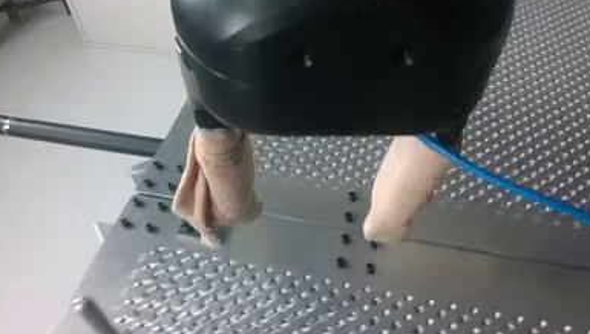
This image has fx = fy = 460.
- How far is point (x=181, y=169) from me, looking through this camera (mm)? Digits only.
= 570
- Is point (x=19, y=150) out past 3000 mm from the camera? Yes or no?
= No
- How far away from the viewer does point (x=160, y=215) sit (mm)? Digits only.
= 523
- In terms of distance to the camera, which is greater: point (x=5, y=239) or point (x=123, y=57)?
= point (x=123, y=57)
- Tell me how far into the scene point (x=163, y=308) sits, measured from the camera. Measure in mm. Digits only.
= 446
